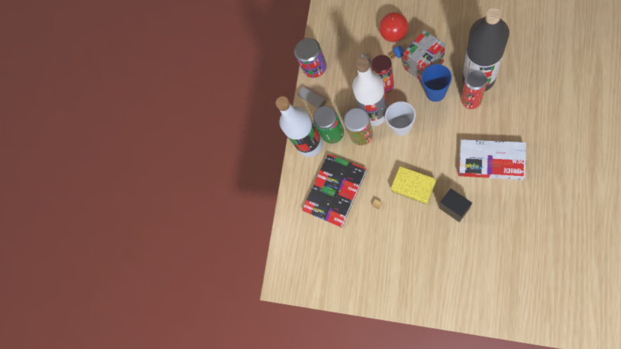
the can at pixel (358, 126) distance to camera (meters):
1.30
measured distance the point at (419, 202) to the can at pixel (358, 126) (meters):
0.26
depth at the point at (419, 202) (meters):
1.34
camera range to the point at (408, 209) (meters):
1.34
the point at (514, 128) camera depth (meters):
1.34
